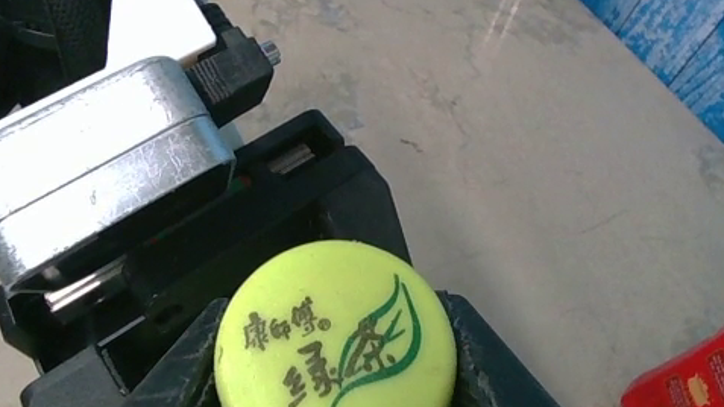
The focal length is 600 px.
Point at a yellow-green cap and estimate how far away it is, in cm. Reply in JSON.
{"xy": [337, 360], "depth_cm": 7.2}
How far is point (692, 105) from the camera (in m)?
0.652
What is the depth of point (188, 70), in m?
0.113
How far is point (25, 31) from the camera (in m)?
0.170
